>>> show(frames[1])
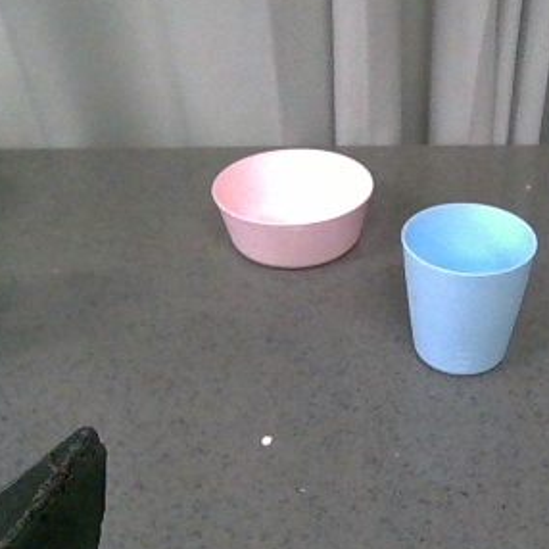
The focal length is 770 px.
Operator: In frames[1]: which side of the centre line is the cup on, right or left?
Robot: Right
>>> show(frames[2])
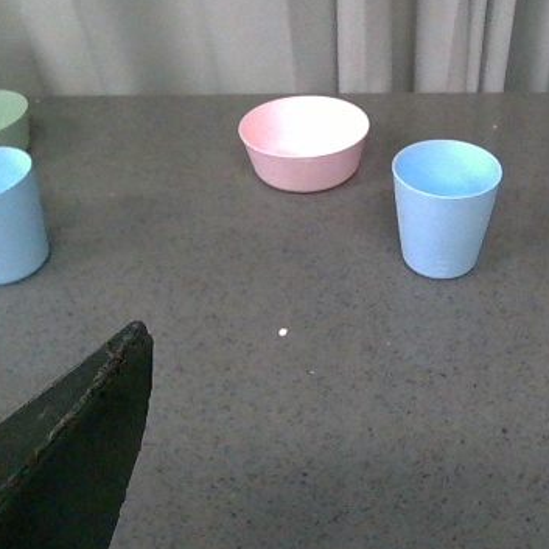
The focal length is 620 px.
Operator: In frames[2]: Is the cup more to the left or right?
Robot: Right
